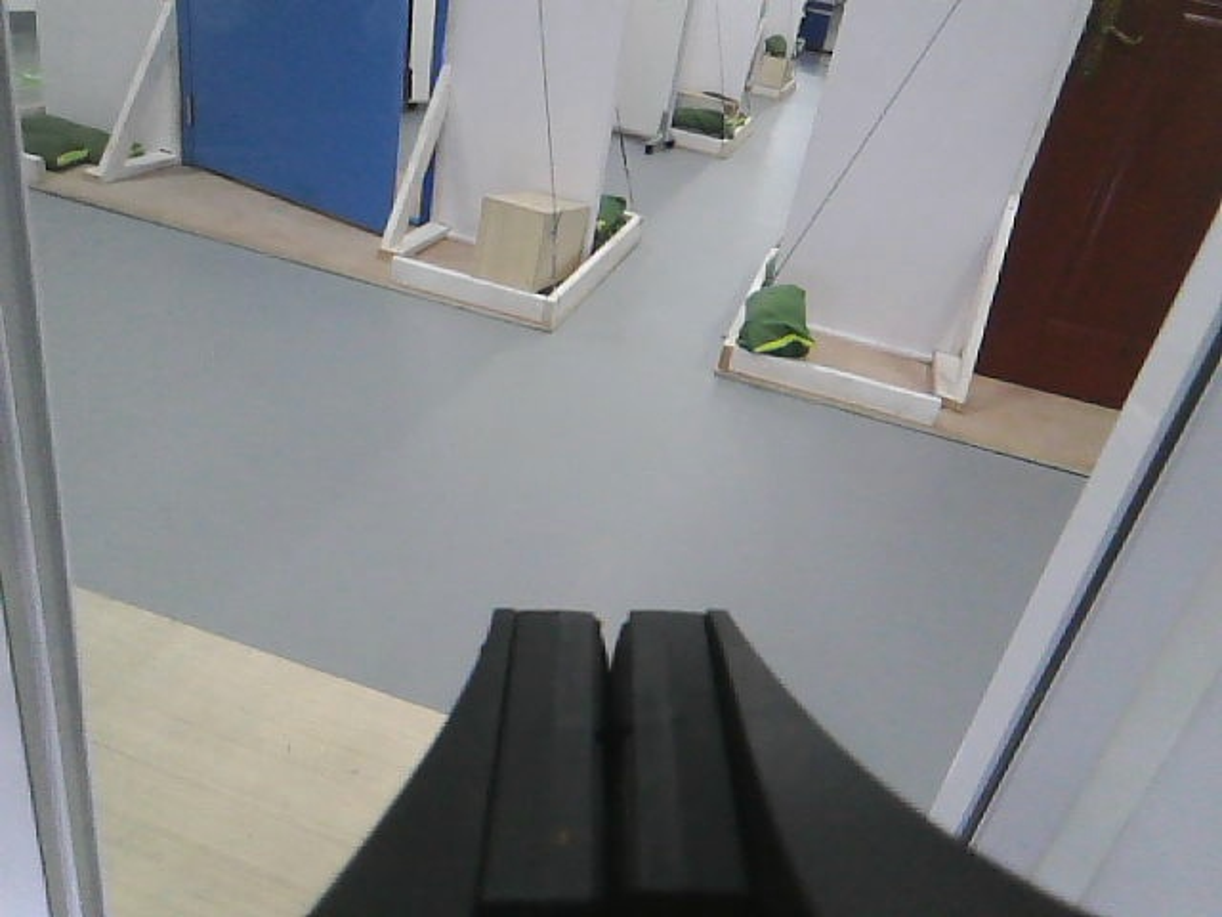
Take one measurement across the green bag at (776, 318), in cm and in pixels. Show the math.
Real size ≈ 16.9 cm
Edges: (745, 314), (803, 323)
Size in the image = sqrt((803 - 745)^2 + (323 - 314)^2) = 59 px
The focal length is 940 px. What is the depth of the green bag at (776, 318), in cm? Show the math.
Depth = focal length * real size / size in the image = 940 * 16.9 / 59 = 269.3 cm
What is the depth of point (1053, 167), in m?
2.771
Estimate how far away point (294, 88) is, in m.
3.195
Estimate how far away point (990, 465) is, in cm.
246.2
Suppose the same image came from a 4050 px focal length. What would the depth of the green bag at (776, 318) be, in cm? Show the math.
Depth = focal length * real size / size in the image = 4050 * 16.9 / 59 = 1160.1 cm
